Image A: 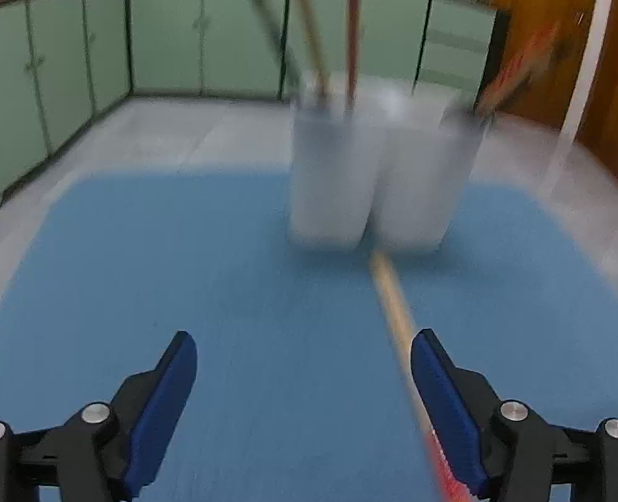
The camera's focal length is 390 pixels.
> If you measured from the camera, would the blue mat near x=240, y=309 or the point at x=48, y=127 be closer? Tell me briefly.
The blue mat near x=240, y=309.
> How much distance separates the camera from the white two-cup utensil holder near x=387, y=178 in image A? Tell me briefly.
Its depth is about 29.3cm.
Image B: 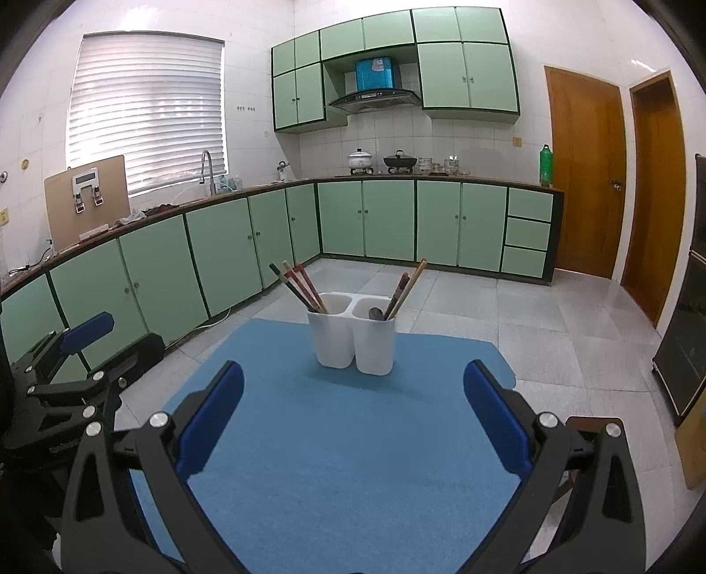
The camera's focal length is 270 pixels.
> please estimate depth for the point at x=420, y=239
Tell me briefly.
It's roughly 215.9cm from the lens.
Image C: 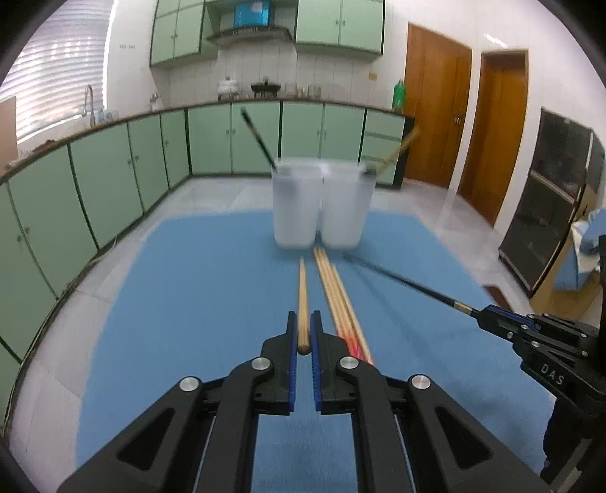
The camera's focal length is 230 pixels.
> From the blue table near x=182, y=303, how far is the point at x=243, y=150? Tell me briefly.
Roughly 203.7cm in a straight line.
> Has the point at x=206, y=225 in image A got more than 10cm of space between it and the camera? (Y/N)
Y
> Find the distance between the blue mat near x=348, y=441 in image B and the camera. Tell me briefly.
Depth: 34.2cm.
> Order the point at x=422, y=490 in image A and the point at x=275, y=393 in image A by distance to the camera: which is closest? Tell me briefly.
Going with the point at x=422, y=490 in image A.
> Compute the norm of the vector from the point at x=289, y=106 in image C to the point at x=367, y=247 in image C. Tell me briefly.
183.9cm
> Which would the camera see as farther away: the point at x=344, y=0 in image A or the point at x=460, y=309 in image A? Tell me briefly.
The farther one is the point at x=344, y=0 in image A.
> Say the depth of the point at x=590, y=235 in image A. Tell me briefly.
Estimated at 133.9cm.
